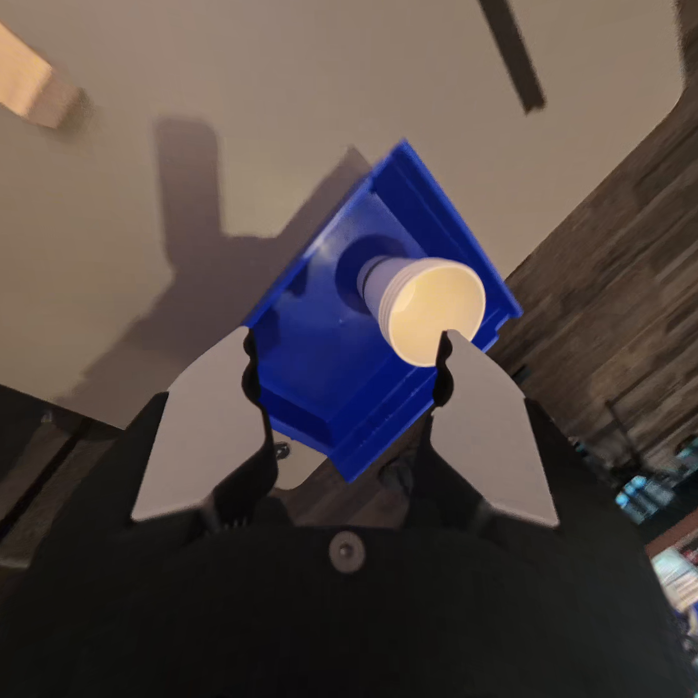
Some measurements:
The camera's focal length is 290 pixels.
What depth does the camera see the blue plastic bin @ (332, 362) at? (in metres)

The blue plastic bin @ (332, 362) sits about 0.393 metres away.

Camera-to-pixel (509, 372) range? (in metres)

Estimated at 1.599 metres.

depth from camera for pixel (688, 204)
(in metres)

That's 1.403 metres.

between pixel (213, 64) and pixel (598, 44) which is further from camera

I think pixel (598, 44).

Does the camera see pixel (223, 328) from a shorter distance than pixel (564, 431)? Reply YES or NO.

YES.

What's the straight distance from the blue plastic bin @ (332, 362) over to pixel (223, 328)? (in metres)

0.140 metres or so.

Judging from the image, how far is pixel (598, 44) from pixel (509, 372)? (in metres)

It's about 1.499 metres.

